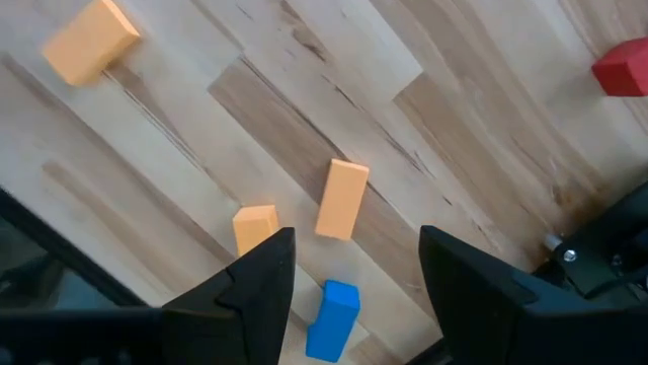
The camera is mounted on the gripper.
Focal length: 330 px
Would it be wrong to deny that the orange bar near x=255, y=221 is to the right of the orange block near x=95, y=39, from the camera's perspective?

yes

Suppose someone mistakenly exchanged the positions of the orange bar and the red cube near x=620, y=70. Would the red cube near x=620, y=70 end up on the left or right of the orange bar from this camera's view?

left

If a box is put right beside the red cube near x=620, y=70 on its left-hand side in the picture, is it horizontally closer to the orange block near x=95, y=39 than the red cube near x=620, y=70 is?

yes

